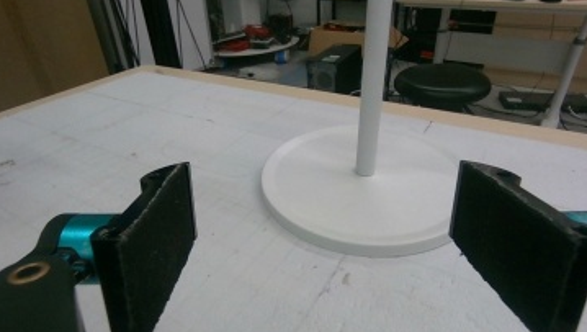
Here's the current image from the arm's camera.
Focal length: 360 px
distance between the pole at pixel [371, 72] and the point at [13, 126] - 21.1 in
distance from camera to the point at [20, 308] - 1.9 in
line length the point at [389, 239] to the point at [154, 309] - 9.0 in
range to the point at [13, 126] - 20.6 in
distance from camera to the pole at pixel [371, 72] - 11.8 in
